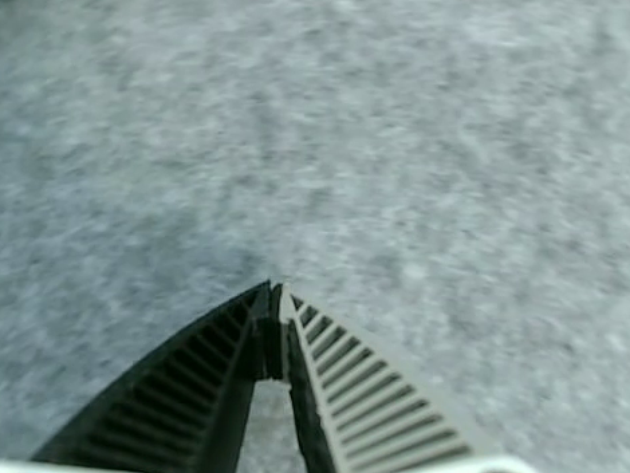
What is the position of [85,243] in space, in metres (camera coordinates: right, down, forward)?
(-0.049, 0.001, 0.130)

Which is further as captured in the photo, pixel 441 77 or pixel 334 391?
pixel 441 77

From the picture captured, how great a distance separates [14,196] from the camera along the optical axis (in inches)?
5.08

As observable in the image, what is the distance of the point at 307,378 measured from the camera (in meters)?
0.101

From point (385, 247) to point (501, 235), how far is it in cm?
2.6

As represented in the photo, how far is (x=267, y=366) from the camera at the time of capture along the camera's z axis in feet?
0.401

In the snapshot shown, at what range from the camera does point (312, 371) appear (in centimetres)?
10.0

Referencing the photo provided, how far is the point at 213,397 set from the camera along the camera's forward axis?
0.099 meters

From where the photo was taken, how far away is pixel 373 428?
0.089 meters

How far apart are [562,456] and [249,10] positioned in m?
0.118

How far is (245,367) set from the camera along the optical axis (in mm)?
112

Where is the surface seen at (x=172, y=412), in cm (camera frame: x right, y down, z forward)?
(-2.2, 2.7, 9.4)

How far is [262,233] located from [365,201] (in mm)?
24

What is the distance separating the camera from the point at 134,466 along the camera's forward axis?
83mm

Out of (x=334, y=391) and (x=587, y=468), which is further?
(x=587, y=468)

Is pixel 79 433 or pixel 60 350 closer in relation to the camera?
pixel 79 433

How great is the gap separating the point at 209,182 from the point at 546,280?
0.076m

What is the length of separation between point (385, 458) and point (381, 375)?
0.66 inches

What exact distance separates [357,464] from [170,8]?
10.0cm

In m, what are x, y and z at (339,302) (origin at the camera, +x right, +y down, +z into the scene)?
(0.005, 0.014, 0.133)

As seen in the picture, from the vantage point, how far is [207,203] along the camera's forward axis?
0.131 metres
